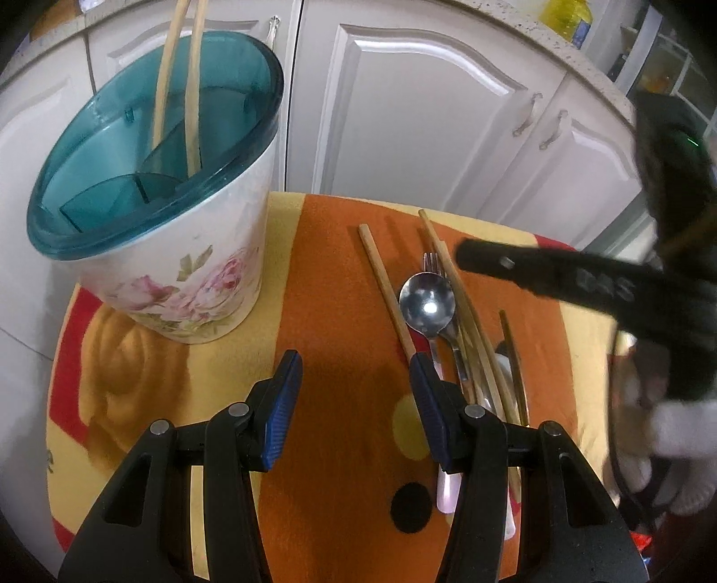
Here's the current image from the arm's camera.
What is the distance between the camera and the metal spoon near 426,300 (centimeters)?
It's about 17.9 centimeters away.

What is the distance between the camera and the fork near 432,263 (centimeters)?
It's about 20.4 centimeters away.

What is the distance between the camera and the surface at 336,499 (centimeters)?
It's about 12.4 centimeters away.

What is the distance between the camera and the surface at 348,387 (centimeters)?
It's about 15.8 centimeters away.

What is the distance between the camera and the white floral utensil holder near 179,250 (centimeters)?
It's about 7.1 centimeters away.

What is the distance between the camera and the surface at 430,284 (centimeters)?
It's about 18.3 centimeters away.

